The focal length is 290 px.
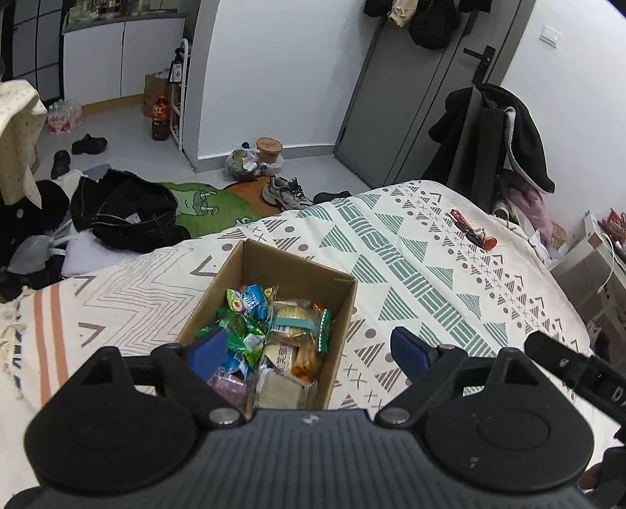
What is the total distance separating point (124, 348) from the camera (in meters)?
0.30

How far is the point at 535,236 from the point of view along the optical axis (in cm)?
76.1

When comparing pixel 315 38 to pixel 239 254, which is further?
pixel 315 38

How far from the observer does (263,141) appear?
1.39m

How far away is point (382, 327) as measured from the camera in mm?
430

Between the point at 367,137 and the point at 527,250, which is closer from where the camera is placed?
the point at 527,250

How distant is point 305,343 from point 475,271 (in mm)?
472

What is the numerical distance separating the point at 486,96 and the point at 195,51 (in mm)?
1244

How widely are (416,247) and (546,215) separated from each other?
687mm

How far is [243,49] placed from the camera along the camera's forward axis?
40.01 inches

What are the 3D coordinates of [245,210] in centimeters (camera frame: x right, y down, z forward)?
(-27.9, -21.7, 122.6)

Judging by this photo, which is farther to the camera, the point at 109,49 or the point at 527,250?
the point at 109,49

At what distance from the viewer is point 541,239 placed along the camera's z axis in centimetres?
82.1

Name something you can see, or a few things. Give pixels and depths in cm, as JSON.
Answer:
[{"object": "patterned bedspread", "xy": [430, 274], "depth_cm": 54.2}, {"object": "cardboard box", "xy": [239, 270], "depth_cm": 38.2}, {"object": "snack packets", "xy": [270, 337], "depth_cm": 33.2}]

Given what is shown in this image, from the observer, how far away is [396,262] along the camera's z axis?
54.6 cm

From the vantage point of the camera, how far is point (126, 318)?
1.083 ft

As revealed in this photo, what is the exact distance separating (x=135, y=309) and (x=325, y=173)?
1.50 metres

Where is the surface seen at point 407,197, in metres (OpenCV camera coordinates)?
(0.255, -0.164, 0.721)
